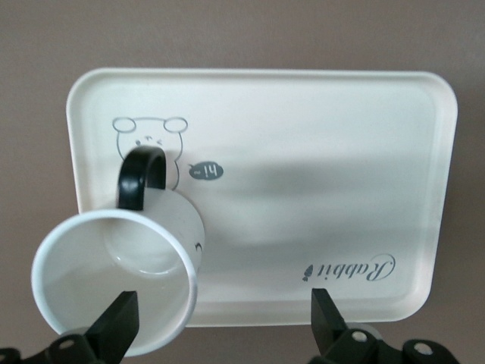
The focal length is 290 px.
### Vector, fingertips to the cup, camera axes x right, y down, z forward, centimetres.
(-7.9, -0.9, 9.1)

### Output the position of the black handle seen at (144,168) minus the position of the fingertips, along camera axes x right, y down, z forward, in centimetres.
(-5.0, -7.2, 1.3)

